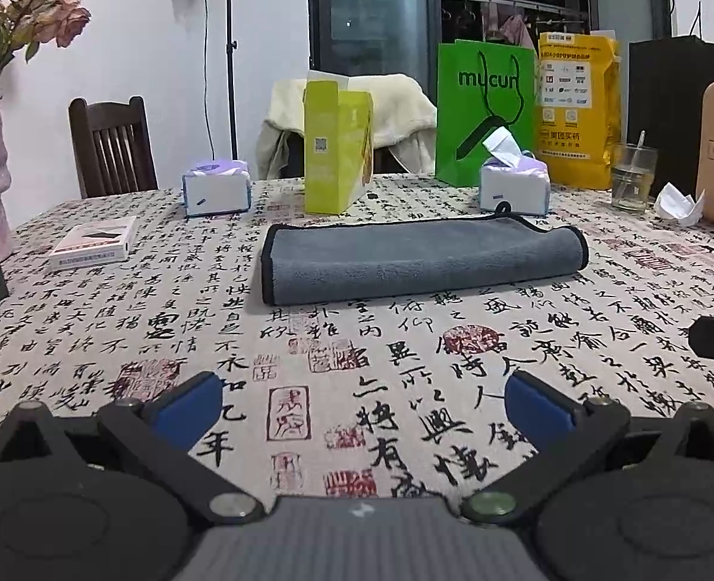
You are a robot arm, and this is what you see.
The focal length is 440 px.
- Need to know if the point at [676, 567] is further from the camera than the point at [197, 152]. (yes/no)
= no
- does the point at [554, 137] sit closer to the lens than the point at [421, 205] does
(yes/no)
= no
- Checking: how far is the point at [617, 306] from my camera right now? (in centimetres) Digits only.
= 32.4
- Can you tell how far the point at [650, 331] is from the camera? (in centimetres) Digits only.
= 28.5
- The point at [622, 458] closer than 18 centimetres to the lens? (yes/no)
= yes
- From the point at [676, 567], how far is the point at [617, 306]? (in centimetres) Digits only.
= 33.7
